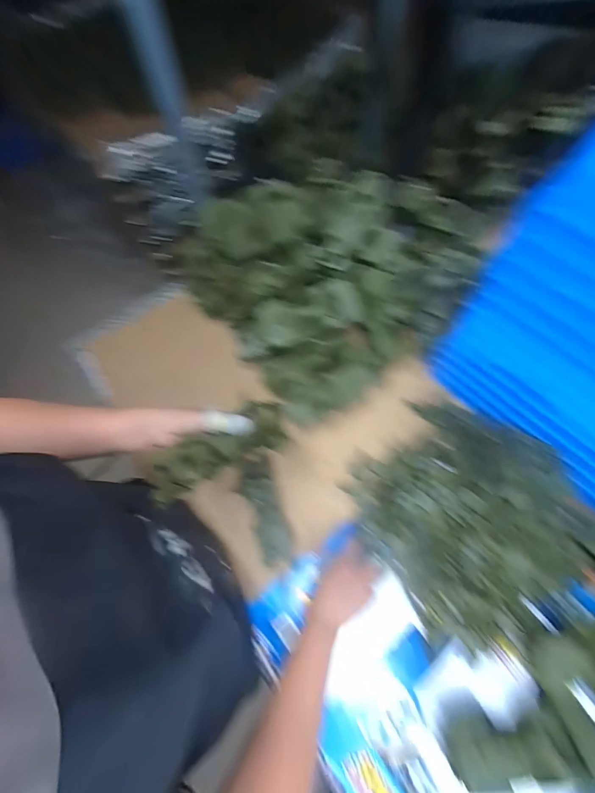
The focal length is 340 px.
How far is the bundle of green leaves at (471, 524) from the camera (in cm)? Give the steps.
Edges: (413, 405), (545, 597)
Real span ≈ 34.5 cm
Apparent span = √((545 − 413)² + (597 − 405)²) = 233 px
Distance from the camera = focal length × real span / apparent span = 340 × 34.5 / 233 = 50.3 cm
